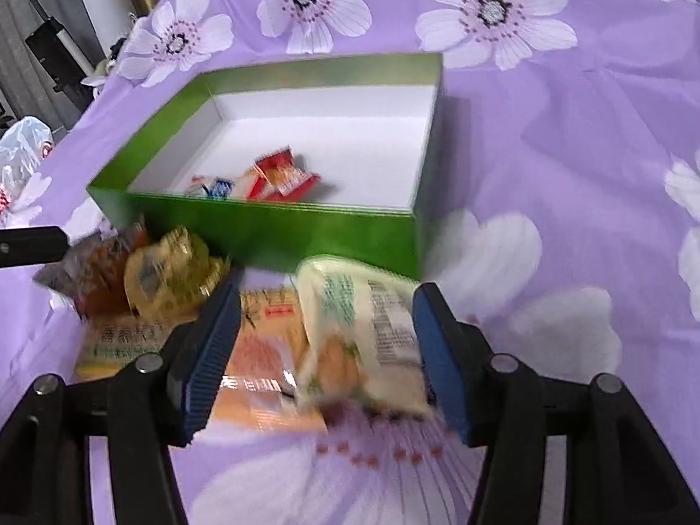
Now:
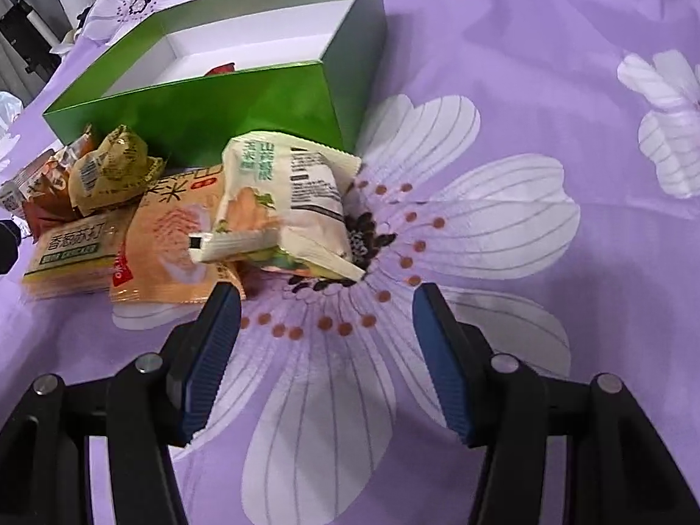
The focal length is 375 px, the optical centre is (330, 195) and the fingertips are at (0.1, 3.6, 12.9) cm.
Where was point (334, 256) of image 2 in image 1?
[413, 400]
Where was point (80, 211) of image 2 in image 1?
[138, 312]
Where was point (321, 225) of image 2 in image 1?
[405, 379]
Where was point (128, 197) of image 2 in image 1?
[192, 307]
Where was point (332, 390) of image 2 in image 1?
[403, 511]
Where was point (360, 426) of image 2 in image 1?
out of view
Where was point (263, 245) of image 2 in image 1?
[350, 395]
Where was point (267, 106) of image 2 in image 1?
[342, 232]
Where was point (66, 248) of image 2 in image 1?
[123, 345]
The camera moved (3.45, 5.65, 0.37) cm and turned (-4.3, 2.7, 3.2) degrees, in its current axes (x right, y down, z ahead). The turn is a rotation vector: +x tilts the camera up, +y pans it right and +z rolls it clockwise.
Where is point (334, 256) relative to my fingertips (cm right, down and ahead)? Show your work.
Match in image 1: (413, 400)
Lens distortion: too large to triangulate
Estimated depth ≈ 16.0 cm
Right of the camera = (x - centre x) × depth / focal length = (334 - 330) × 16.0 / 375 = 0.2 cm
Down from the camera = (y - centre y) × depth / focal length = (256 - 195) × 16.0 / 375 = 2.6 cm
Offset = (right, down, depth) - fingertips = (0.2, 2.6, 16.0) - (0.1, 3.6, 12.9) = (0.1, -1.0, 3.1) cm
Between the fingers? no
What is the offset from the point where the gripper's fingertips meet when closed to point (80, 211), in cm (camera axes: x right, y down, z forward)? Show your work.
Match in image 1: (138, 312)
Lens distortion: too large to triangulate
Estimated depth ≈ 22.6 cm
Right of the camera ≈ -18.0 cm
Down from the camera ≈ 1.1 cm
Offset = (right, down, depth) - fingertips = (-18.0, 1.1, 22.6) - (0.1, 3.6, 12.9) = (-18.1, -2.5, 9.7) cm
Between the fingers? no
